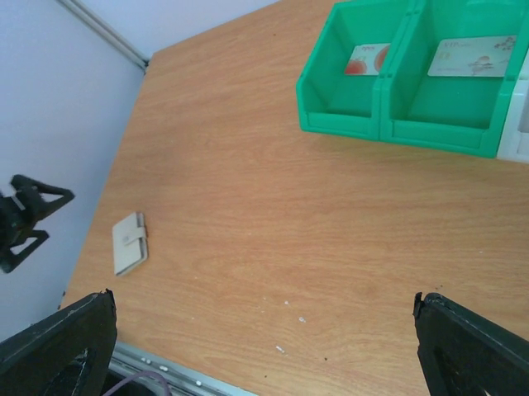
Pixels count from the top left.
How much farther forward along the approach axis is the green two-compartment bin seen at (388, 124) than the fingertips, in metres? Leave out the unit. 0.306
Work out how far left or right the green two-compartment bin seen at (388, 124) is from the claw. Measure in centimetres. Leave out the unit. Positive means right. 14.4
